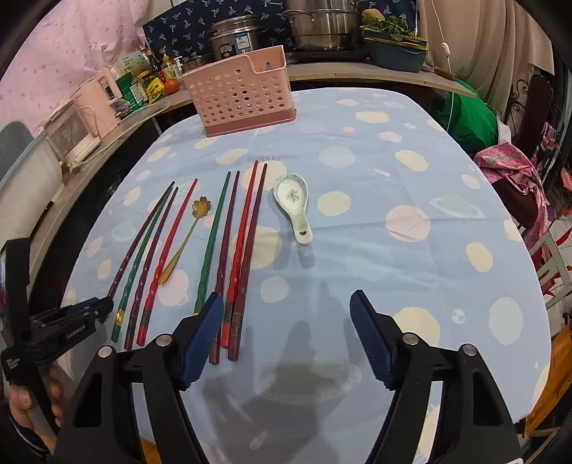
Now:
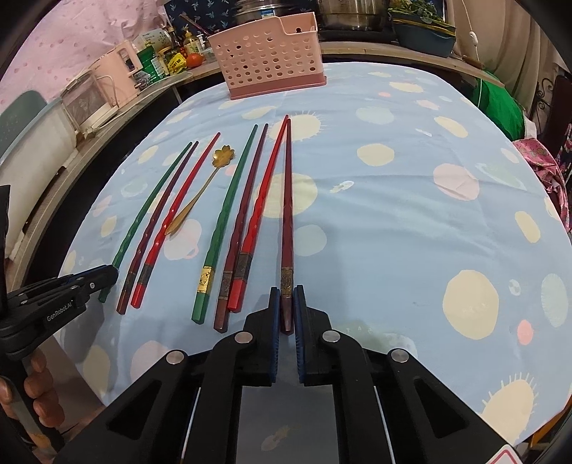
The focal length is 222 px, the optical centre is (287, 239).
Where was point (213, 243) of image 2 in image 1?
[199, 293]
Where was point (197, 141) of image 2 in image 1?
[177, 187]
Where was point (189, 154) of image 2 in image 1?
[171, 201]
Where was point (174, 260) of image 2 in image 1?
[168, 306]
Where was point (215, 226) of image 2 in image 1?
[200, 278]
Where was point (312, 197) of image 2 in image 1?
[278, 250]
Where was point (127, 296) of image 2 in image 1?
[131, 335]
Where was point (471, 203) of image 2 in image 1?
[419, 243]
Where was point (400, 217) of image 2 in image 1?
[351, 265]
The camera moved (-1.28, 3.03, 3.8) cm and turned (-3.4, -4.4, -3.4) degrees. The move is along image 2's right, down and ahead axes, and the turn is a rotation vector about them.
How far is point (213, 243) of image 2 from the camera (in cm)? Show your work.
In image 1: (199, 293)
Lens distortion: too large to triangulate
Depth: about 16.0 cm
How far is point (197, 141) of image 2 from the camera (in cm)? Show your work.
In image 1: (177, 187)
Lens distortion: too large to triangulate
Depth: about 27.1 cm
